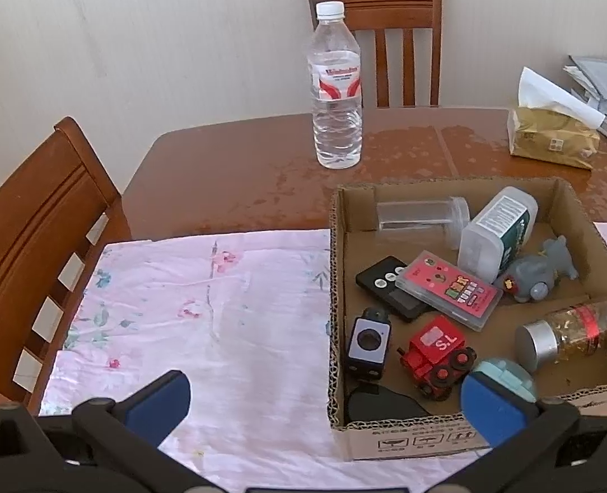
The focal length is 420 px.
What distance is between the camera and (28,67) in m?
1.19

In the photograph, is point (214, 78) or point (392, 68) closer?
point (392, 68)

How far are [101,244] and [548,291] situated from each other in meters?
0.53

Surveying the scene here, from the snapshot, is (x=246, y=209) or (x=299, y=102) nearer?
(x=246, y=209)

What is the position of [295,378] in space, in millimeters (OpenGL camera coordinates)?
(-8, -111, -342)

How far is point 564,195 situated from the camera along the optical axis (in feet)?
1.24

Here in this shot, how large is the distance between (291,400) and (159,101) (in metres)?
1.27

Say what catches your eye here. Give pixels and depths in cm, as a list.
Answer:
- pink floral cloth (220, 303): 41.0 cm
- red toy train (435, 353): 29.2 cm
- shallow cardboard box (340, 303): 32.9 cm
- silver cap (541, 344): 27.1 cm

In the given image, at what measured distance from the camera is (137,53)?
3.925 feet

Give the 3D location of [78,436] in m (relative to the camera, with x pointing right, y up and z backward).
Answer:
(-0.054, -0.043, -0.080)

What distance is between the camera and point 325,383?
33.6cm

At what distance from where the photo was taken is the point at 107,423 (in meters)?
0.08

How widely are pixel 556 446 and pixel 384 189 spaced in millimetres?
353

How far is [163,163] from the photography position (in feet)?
2.09

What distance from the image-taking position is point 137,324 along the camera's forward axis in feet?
1.33

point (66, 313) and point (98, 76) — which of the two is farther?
point (98, 76)

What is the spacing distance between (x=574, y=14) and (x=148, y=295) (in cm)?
144.5

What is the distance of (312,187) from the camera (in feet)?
1.76
